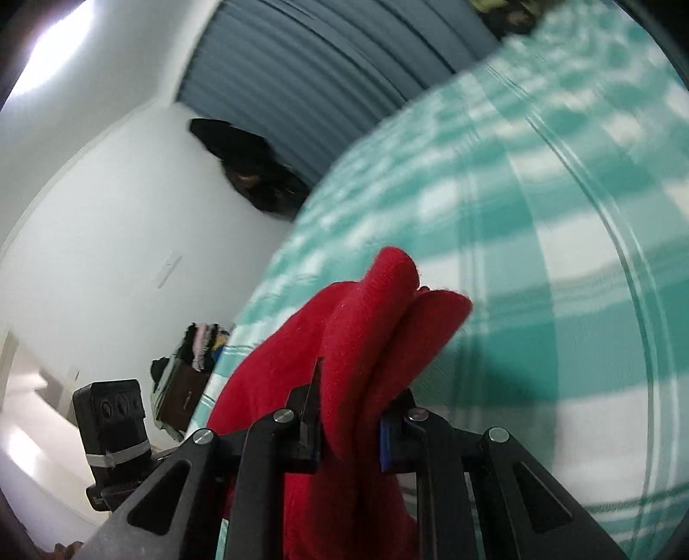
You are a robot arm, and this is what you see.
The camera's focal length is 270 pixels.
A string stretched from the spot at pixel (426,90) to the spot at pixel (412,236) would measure 2.00 metres.
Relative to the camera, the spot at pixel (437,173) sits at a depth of 0.46 metres.
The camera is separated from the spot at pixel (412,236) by 0.40 metres.
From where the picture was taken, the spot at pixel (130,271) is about 1.59 metres away.
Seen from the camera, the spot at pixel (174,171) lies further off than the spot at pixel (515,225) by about 1.67 metres.
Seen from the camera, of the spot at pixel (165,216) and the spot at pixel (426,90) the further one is the spot at pixel (165,216).
